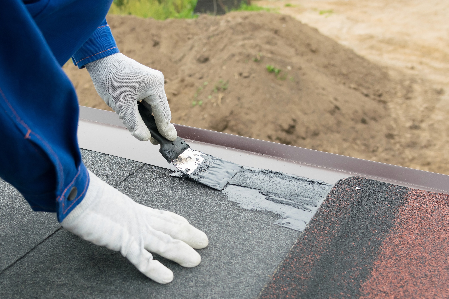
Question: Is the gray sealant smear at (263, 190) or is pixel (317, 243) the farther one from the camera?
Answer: the gray sealant smear at (263, 190)

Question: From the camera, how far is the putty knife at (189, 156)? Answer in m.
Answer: about 0.666m

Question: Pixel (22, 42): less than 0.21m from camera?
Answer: no

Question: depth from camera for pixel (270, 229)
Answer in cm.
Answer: about 55.7cm

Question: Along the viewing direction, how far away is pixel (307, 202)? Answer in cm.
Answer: about 60.3cm

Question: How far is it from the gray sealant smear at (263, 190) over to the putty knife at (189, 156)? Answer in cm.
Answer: about 13.1cm

